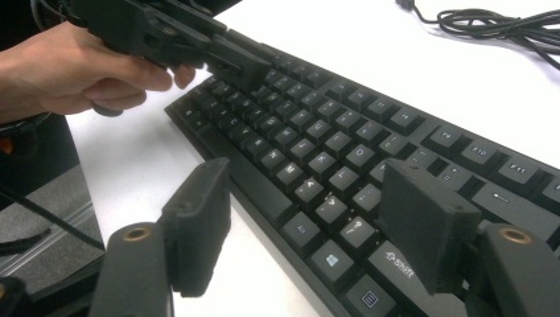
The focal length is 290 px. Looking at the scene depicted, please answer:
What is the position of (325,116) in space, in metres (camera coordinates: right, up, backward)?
(0.033, 0.031, -0.206)

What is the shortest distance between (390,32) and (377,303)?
0.881ft

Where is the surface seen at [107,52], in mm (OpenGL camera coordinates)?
(-115, 72, -191)

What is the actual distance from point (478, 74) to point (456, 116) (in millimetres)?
52

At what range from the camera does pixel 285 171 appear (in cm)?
18.5

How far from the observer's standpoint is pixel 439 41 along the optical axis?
263 mm

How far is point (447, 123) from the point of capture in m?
0.175

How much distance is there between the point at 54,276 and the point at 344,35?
4.114ft

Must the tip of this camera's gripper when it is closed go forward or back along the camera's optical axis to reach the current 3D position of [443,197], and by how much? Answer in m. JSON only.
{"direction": "back", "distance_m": 0.039}

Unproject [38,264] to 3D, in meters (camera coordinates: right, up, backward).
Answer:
(-0.904, -0.397, -1.071)

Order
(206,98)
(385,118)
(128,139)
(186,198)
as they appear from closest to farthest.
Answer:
(186,198)
(385,118)
(206,98)
(128,139)

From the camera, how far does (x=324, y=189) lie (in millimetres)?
168

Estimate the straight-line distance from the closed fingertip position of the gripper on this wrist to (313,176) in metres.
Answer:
0.069

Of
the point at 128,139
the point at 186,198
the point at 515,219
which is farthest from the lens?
the point at 128,139

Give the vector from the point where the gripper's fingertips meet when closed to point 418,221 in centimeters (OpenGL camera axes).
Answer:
(3.0, -0.9, 3.3)

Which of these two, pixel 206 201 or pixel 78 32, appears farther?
pixel 78 32

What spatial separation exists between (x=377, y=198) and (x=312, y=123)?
0.078m

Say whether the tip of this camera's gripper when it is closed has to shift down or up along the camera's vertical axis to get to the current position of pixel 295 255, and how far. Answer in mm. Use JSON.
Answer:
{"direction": "down", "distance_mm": 43}

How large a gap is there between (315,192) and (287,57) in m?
0.159

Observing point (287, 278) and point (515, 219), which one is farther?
point (287, 278)

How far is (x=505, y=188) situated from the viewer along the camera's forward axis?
0.467ft

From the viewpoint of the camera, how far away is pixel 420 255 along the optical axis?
0.078 m

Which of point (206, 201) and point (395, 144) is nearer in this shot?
point (206, 201)

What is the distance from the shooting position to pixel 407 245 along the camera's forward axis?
8.5 cm

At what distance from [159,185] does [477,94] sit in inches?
10.16

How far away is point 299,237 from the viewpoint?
0.505 feet

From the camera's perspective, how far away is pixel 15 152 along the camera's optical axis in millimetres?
230
